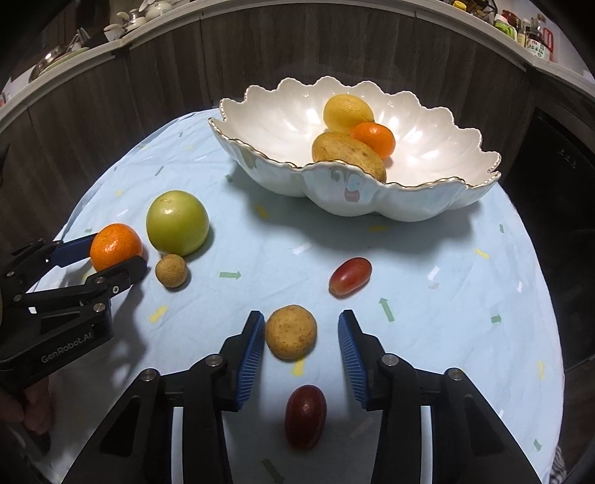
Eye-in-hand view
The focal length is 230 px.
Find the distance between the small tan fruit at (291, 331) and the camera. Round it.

roughly 10 centimeters

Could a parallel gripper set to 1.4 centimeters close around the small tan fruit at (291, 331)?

no

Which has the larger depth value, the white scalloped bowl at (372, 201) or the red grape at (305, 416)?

the white scalloped bowl

